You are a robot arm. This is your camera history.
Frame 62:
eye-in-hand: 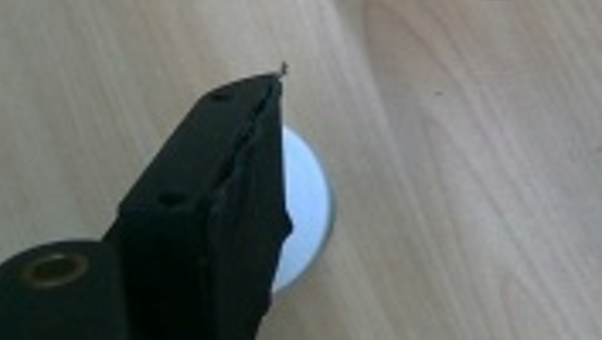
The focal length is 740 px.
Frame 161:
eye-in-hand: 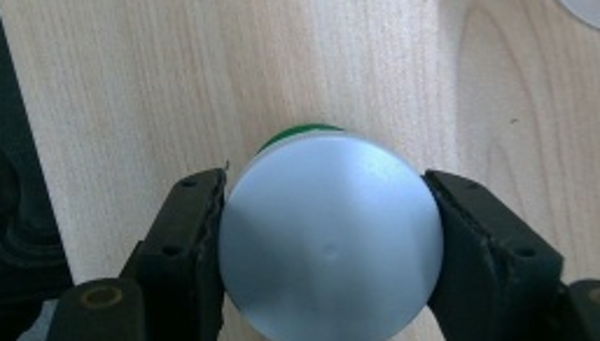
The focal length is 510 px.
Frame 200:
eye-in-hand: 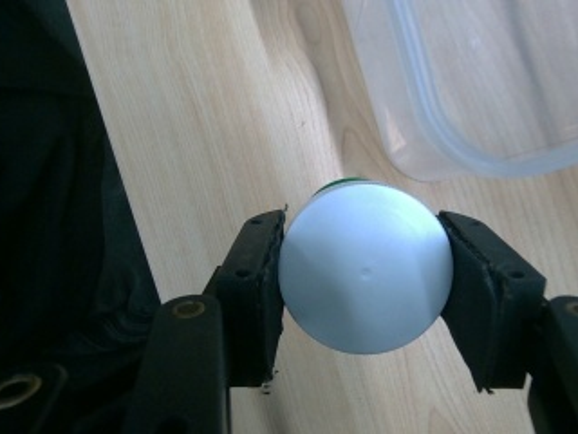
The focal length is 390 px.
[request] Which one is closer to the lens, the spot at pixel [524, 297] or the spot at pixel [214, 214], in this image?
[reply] the spot at pixel [524, 297]
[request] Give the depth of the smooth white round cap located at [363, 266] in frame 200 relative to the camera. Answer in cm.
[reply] 8.5 centimetres
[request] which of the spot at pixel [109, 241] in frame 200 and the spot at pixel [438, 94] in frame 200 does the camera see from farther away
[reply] the spot at pixel [109, 241] in frame 200
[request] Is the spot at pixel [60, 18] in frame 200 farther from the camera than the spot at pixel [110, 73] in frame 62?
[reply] yep
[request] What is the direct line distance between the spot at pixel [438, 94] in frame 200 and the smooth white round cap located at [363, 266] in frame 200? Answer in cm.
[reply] 17.8 centimetres
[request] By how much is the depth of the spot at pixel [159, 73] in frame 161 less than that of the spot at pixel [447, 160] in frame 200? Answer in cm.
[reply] 7.9 centimetres
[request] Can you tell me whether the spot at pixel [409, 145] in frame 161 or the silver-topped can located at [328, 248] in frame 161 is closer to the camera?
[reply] the silver-topped can located at [328, 248] in frame 161
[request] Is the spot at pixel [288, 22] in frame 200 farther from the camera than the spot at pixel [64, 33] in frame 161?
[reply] yep
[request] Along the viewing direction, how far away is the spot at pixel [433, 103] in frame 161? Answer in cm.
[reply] 14.7 centimetres
